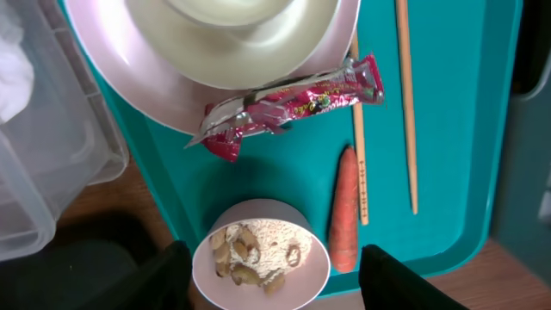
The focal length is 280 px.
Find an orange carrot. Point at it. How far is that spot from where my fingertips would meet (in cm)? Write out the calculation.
Where the fingertips would meet: pixel (273, 255), depth ~ 9.5 cm
Orange carrot: pixel (343, 232), depth ~ 25.7 cm
Ahead = object depth - fingertip depth = 25.7 - 9.5 = 16.2 cm
Right of the fingertips ~ 6.2 cm
Down from the fingertips ~ 3.7 cm
Straight-line distance = sqrt(ahead**2 + right**2 + down**2) = sqrt(16.2**2 + 6.2**2 + 3.7**2) = 17.7 cm
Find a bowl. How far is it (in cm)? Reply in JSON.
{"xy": [244, 297], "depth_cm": 27.3}
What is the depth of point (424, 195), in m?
0.272
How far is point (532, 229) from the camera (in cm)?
23.4
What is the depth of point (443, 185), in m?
0.267
